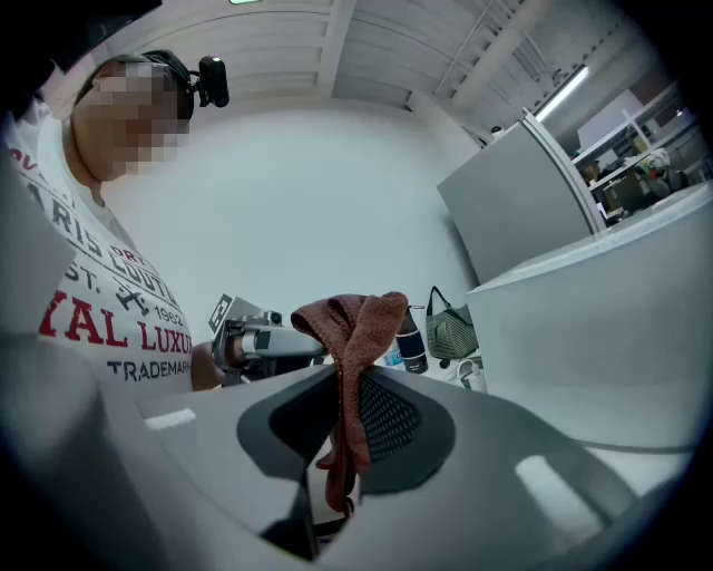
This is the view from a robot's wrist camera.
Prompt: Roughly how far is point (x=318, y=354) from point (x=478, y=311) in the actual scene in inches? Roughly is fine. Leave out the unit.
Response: 10

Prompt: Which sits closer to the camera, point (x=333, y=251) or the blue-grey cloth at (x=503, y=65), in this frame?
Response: Not in this picture.

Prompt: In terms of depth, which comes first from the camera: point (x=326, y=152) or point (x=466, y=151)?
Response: point (x=326, y=152)

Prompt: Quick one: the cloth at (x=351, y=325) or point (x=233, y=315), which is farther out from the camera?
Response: point (x=233, y=315)

